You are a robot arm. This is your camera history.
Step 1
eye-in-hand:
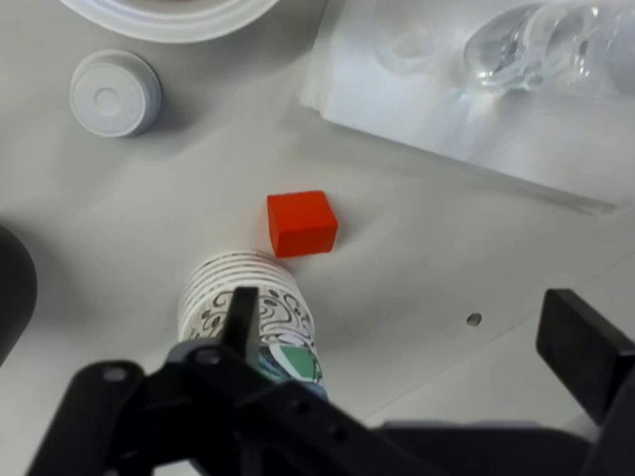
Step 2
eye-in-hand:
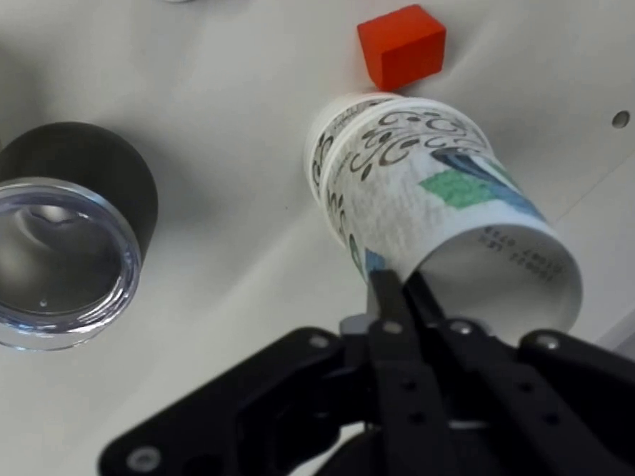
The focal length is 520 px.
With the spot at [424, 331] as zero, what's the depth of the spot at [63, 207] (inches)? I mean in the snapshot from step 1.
approximately -4.7 in

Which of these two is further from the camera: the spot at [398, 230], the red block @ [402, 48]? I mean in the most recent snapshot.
the red block @ [402, 48]

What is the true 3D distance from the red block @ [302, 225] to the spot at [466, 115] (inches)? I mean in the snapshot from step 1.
approximately 5.4 in

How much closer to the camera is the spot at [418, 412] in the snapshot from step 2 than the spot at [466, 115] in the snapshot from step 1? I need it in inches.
10.9 in

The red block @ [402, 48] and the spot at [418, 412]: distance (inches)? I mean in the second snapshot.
approximately 10.0 in

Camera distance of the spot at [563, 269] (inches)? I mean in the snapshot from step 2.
approximately 7.1 in

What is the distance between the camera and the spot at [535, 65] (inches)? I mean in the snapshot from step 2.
approximately 14.3 in

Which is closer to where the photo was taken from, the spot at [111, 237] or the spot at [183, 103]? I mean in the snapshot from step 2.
the spot at [111, 237]

